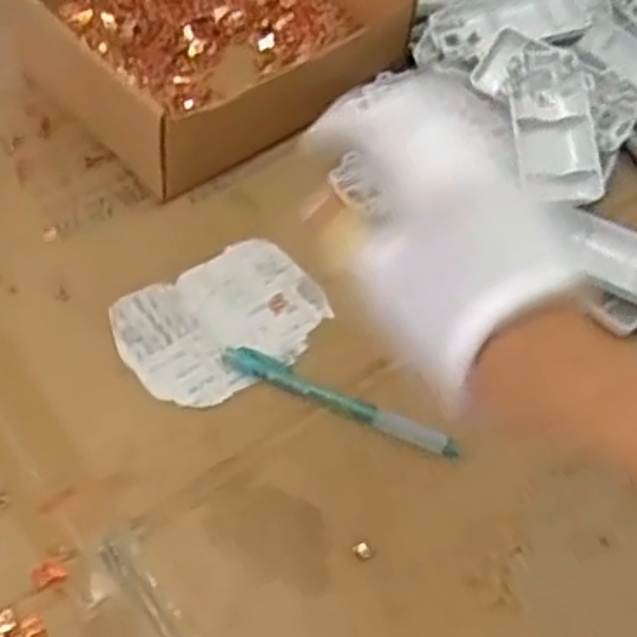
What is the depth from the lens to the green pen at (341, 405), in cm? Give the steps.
Opposite edges: (223, 351), (458, 450)
Actual size across the view ≈ 13.2 cm
Size in pixels = √((458 − 223)² + (450 − 351)²) = 255 px
Focal length ≈ 980 px
Distance from the camera = focal length × actual size / size in pixels = 980 × 13.2 / 255 = 50.7 cm
